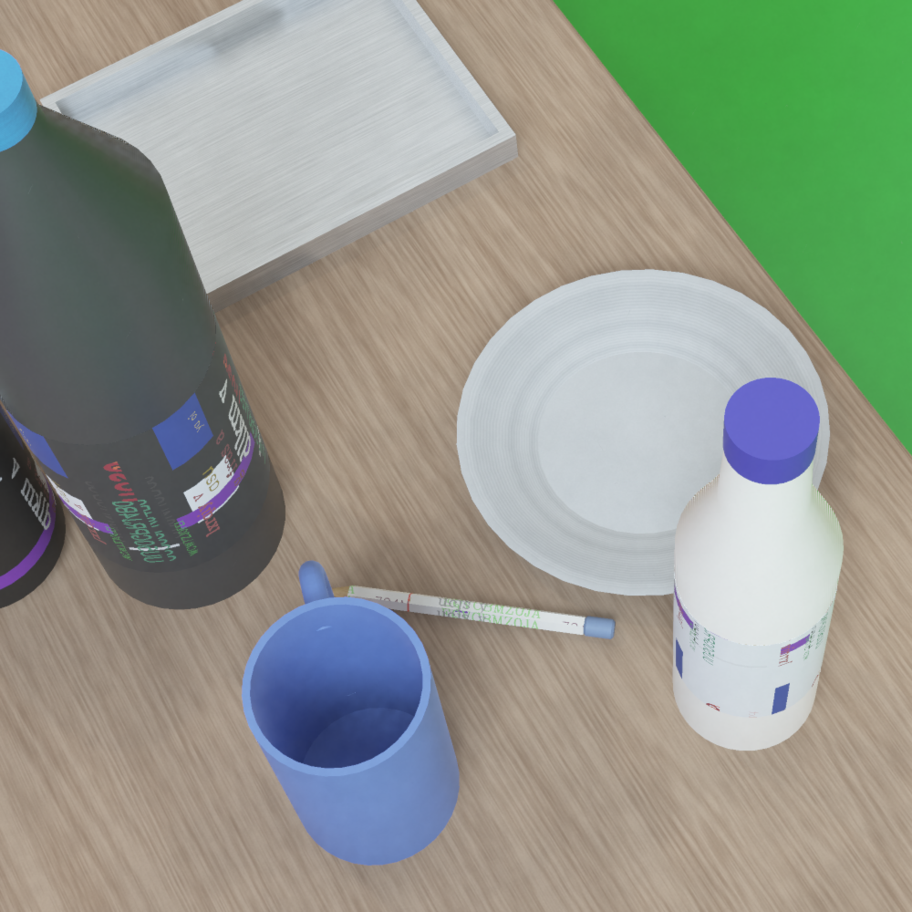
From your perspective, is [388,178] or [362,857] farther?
[388,178]

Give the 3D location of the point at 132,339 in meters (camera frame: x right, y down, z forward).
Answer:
(-0.113, -0.040, 0.670)

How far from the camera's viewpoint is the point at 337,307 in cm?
92.0

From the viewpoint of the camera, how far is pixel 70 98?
97.6 centimetres

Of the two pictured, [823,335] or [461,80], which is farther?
[823,335]

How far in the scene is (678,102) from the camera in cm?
171.0

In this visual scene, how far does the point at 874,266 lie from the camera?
1.611 metres

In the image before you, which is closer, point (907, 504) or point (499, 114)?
point (907, 504)

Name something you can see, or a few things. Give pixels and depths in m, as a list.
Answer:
- pencil [482, 611]: 0.830 m
- plate [615, 419]: 0.873 m

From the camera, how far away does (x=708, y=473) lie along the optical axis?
33.68 inches

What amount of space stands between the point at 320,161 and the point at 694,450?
0.805 ft

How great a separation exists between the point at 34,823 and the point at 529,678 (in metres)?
0.218

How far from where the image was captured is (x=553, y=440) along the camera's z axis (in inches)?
34.28

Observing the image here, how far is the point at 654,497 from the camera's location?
85.2 cm

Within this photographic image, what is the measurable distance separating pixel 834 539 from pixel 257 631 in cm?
28.1

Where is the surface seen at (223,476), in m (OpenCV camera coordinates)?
(-0.094, 0.008, 0.779)

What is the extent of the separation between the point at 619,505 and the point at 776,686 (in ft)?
0.469

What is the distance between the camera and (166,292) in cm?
67.2
